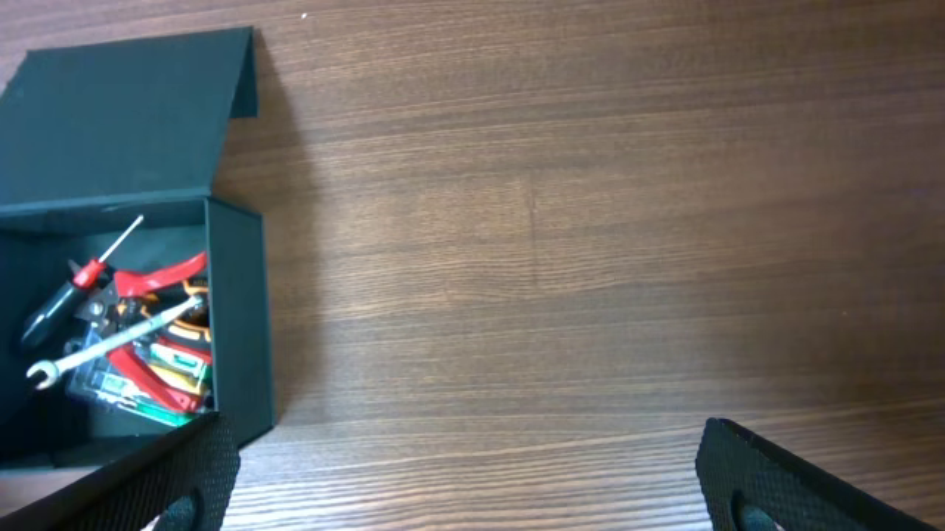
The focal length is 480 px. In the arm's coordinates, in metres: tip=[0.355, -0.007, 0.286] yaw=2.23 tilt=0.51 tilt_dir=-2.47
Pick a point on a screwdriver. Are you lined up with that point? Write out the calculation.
Screwdriver: at (70, 295)
Going straight down, the gripper lands at: (471, 336)
Offset right in the image ≈ -0.322 m
Offset up in the image ≈ 0.030 m
Image right, in the arm's axes = (cos(yaw), sin(yaw)) = (cos(2.23), sin(2.23)) = (-0.612, 0.790)
Image up, in the arm's axes = (-sin(yaw), cos(yaw)) = (-0.790, -0.612)
Move = offset right * image right + offset up * image up = -0.322 * (-0.612, 0.790) + 0.030 * (-0.790, -0.612) = (0.173, -0.273) m
Target = tip + move = (0.355, -0.007) + (0.173, -0.273) = (0.528, -0.280) m
Distance to move = sqrt(0.173^2 + (-0.273)^2) = 0.323 m
Lined up (within 0.02 m)? 0.323 >= 0.02, so no
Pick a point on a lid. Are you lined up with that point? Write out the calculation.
Lid: at (120, 108)
Going straight down, the gripper lands at: (471, 336)
Offset right in the image ≈ -0.275 m
Offset up in the image ≈ 0.177 m
Image right, in the arm's axes = (cos(yaw), sin(yaw)) = (cos(2.23), sin(2.23)) = (-0.612, 0.790)
Image up, in the arm's axes = (-sin(yaw), cos(yaw)) = (-0.790, -0.612)
Move = offset right * image right + offset up * image up = -0.275 * (-0.612, 0.790) + 0.177 * (-0.790, -0.612) = (0.028, -0.326) m
Target = tip + move = (0.355, -0.007) + (0.028, -0.326) = (0.383, -0.333) m
Distance to move = sqrt(0.028^2 + (-0.326)^2) = 0.327 m
Lined up (within 0.02 m)? 0.327 >= 0.02, so no
